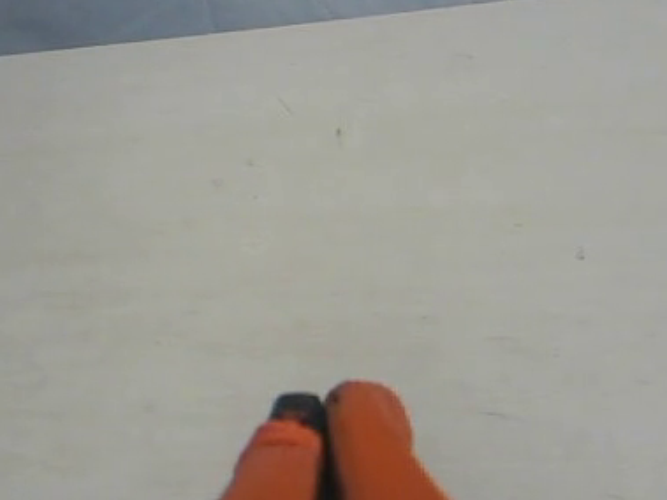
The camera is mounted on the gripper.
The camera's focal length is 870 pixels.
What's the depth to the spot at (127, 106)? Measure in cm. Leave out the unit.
58.3
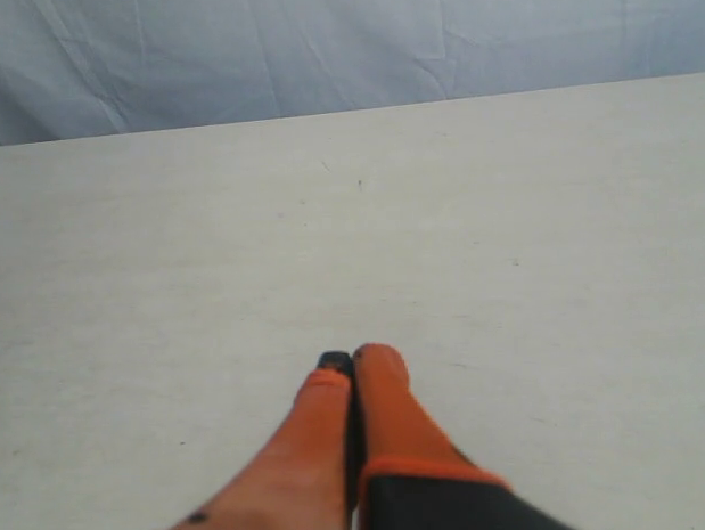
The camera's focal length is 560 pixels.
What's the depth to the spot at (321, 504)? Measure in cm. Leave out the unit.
6.6
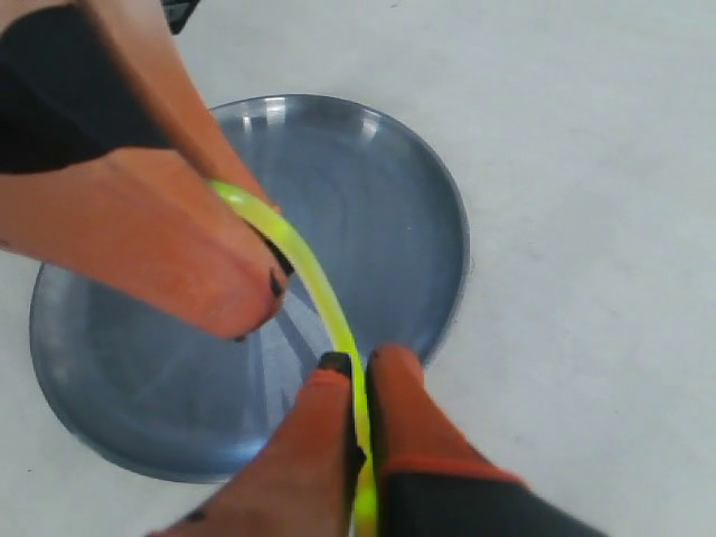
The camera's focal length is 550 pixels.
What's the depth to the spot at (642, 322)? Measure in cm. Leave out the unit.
28.4
